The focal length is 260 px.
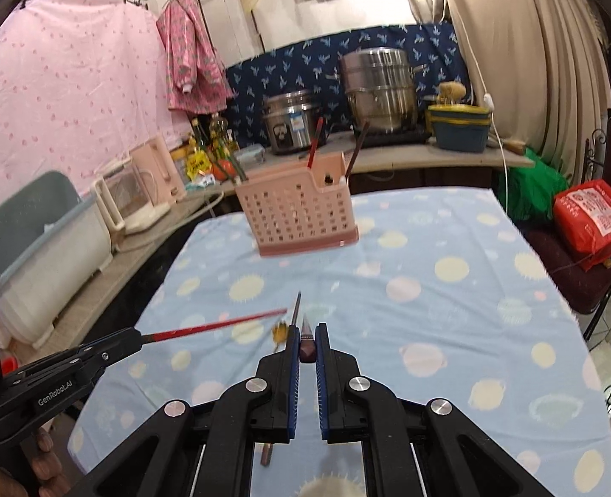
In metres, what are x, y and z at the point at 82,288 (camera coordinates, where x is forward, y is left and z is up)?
(0.478, 0.560, -0.086)

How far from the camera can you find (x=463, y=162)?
0.650m

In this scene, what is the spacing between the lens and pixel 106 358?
0.416 ft

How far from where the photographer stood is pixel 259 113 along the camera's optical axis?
1.254 m

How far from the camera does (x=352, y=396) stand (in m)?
0.068

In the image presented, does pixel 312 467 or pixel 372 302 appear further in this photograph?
pixel 372 302

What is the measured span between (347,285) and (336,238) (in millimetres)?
115

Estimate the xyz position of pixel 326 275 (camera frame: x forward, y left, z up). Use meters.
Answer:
(0.395, -0.032, -0.040)

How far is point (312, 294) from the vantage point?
36.8 cm

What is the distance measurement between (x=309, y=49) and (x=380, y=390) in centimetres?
136.1

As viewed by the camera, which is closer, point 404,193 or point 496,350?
point 496,350

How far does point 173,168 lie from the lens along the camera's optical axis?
2.405ft

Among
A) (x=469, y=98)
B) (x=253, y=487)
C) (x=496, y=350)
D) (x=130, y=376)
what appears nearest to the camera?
(x=253, y=487)

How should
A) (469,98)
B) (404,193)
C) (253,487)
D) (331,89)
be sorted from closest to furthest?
1. (253,487)
2. (404,193)
3. (469,98)
4. (331,89)

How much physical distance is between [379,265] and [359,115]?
0.711 m

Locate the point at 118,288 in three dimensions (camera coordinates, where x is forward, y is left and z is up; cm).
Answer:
(44.5, 39.1, -7.5)

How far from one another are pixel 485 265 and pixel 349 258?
0.708ft

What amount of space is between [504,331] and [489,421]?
111 millimetres

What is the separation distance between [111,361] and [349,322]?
25.7 cm

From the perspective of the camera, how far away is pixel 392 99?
77.4 cm

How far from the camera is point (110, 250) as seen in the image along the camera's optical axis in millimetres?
559

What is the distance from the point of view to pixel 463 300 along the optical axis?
28.2cm

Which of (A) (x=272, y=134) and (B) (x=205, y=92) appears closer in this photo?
(A) (x=272, y=134)
